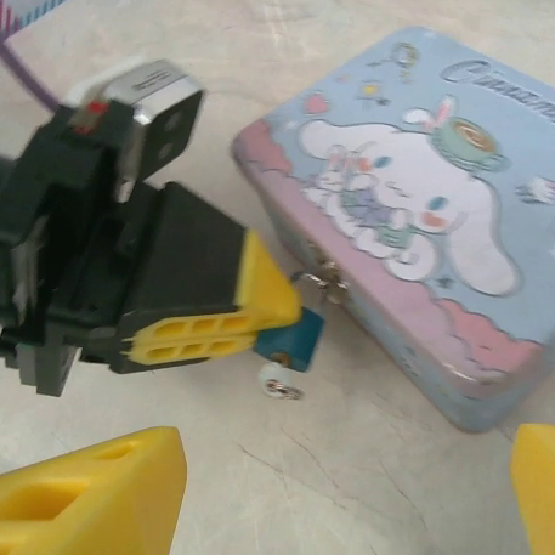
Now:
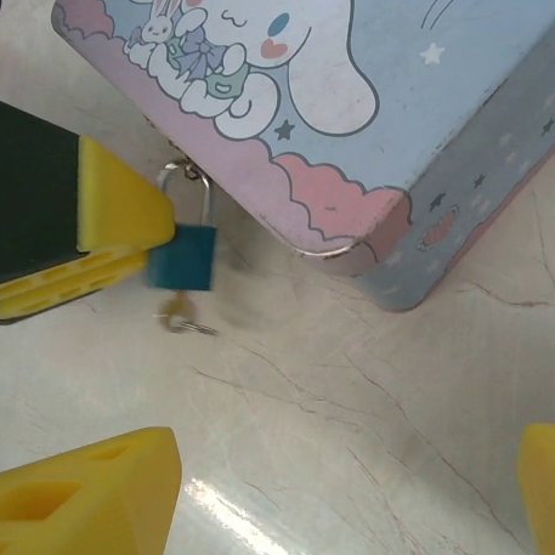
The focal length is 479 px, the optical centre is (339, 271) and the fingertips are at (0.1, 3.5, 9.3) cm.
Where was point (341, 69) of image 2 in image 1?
[491, 248]
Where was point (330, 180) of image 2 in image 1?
[483, 326]
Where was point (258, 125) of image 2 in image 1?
[422, 273]
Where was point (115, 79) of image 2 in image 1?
[290, 208]
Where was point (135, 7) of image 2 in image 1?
[309, 159]
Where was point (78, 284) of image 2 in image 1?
[203, 341]
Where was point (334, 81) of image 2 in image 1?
[485, 256]
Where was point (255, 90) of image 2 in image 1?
[419, 246]
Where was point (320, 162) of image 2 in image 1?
[474, 311]
